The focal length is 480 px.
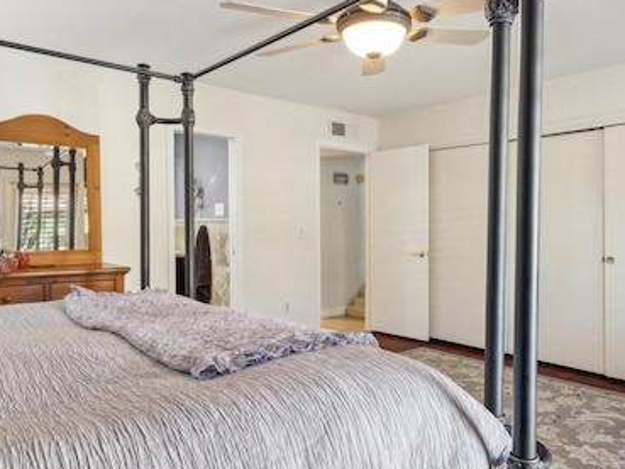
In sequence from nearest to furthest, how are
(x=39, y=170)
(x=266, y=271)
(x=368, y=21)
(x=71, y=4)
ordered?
1. (x=368, y=21)
2. (x=71, y=4)
3. (x=39, y=170)
4. (x=266, y=271)

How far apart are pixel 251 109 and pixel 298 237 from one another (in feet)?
4.42

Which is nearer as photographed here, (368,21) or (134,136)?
(368,21)

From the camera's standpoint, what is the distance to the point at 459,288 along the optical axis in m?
4.84

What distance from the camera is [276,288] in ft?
15.5

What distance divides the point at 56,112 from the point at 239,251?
1.85 metres

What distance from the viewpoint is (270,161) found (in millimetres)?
4635

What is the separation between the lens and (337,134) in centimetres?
516

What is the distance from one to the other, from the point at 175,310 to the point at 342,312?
5172mm

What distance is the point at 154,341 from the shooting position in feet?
4.32

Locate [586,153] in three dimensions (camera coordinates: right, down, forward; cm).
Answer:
(230, -68, 395)

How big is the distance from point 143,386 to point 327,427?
40cm

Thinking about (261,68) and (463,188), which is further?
(463,188)

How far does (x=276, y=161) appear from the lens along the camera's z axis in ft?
15.4

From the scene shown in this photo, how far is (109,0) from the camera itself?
100 inches

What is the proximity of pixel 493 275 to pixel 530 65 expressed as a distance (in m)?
0.52

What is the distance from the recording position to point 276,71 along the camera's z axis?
3.76 metres

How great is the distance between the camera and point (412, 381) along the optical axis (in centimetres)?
114

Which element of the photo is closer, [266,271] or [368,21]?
[368,21]

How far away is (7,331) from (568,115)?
419 cm

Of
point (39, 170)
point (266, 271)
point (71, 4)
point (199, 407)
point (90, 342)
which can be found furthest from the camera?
point (266, 271)

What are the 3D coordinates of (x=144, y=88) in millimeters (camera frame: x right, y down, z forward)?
(-879, -768, 2511)

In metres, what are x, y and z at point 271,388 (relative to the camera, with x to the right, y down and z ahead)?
(-0.08, 0.32, 1.01)
